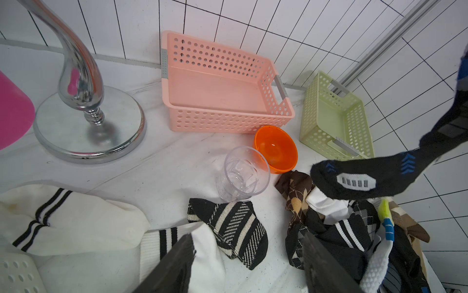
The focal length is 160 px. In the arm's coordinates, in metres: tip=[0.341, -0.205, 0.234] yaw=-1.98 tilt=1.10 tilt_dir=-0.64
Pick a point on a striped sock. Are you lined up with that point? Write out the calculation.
Striped sock: at (235, 228)
Where the gripper would land, going straight down: (187, 253)
Error right in the picture ≈ 0.070 m
Error up in the picture ≈ 0.036 m
Picture right, in the arm's axes = (cos(yaw), sin(yaw)) = (cos(-1.98), sin(-1.98)) = (-0.398, -0.917)
Picture up, in the arm's axes = (-sin(yaw), cos(yaw)) = (0.917, -0.398)
Move = error right · picture right + error up · picture up = 0.070 · (-0.398, -0.917) + 0.036 · (0.917, -0.398) = (0.005, -0.079) m
Target = tip + move = (0.341, -0.205) + (0.005, -0.079) = (0.346, -0.284) m
Length of the move = √(0.005² + (-0.079)²) = 0.079 m
Lined up (within 0.02 m)? 0.079 ≥ 0.02, so no
